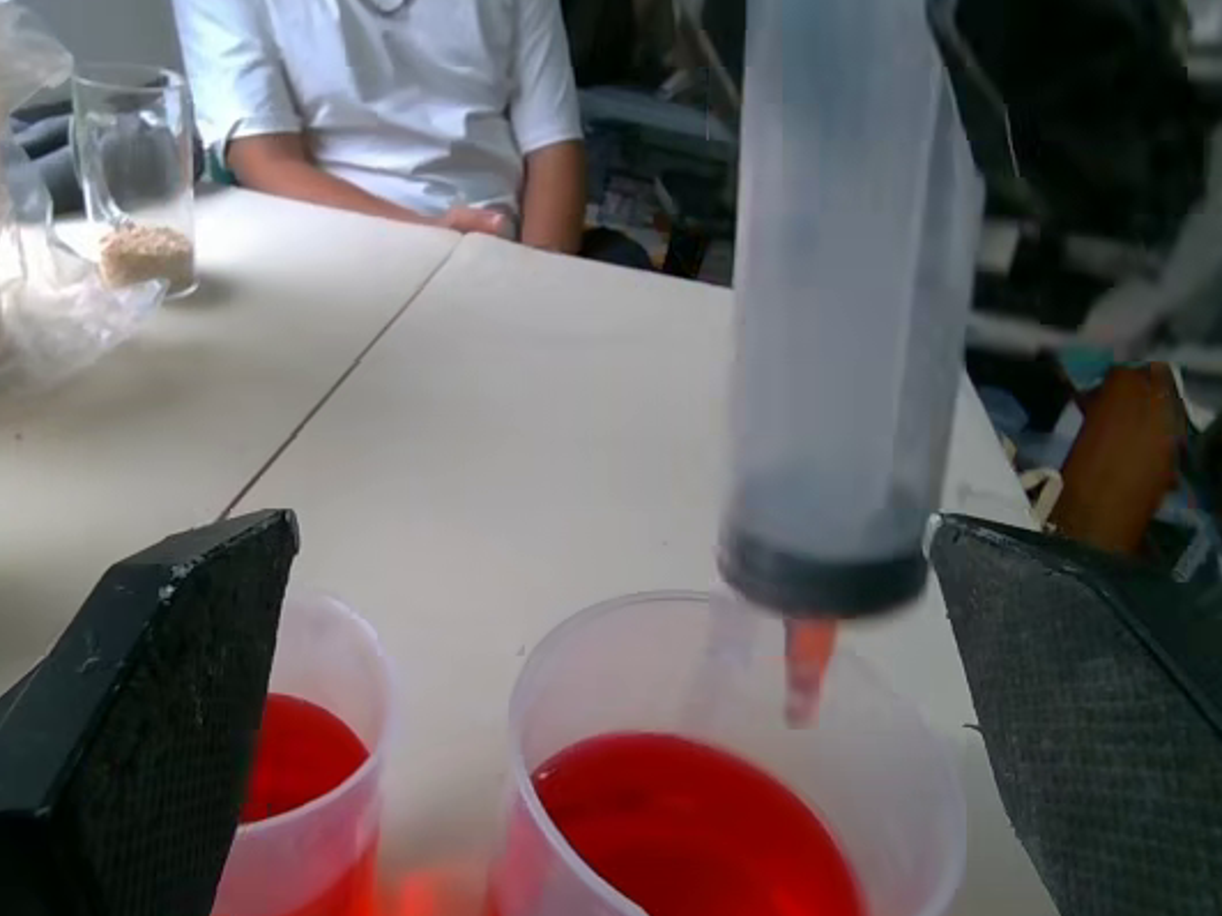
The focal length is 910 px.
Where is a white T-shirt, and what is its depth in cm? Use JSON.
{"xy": [424, 104], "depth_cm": 93.4}
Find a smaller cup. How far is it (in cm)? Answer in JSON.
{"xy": [134, 109], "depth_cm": 49.6}
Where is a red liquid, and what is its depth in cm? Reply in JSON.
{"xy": [772, 887], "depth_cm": 22.6}
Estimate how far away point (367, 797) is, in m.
0.192
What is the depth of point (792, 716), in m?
0.221
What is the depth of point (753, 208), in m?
0.143
